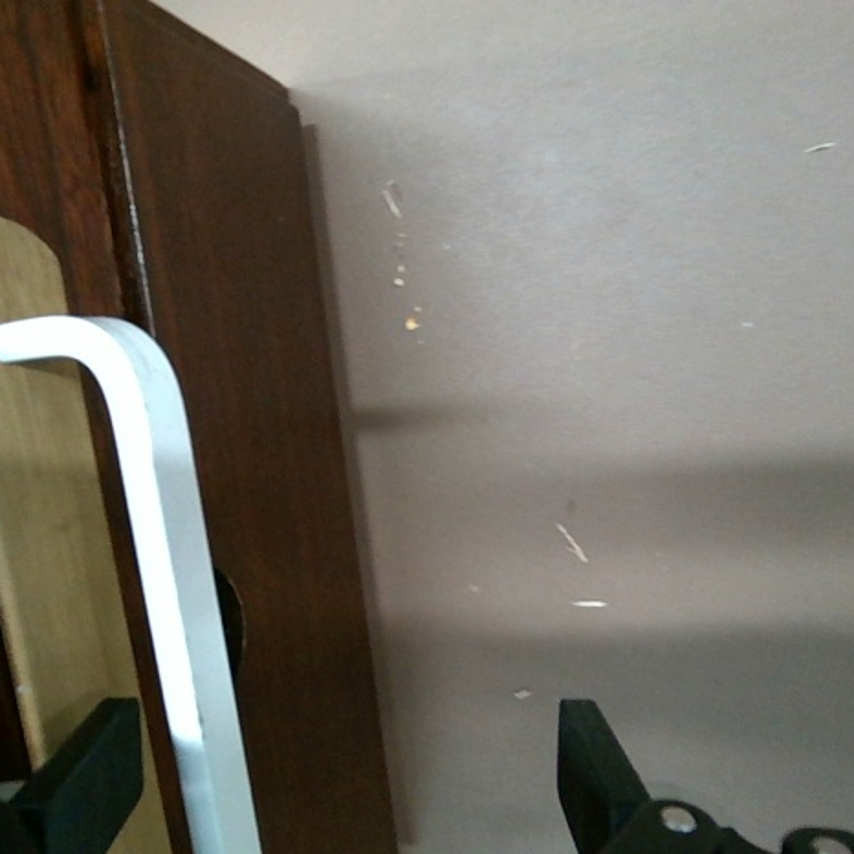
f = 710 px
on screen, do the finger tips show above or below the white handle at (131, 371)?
below
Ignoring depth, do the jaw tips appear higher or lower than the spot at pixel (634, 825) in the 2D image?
higher
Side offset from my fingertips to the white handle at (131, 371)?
left: 35 millimeters
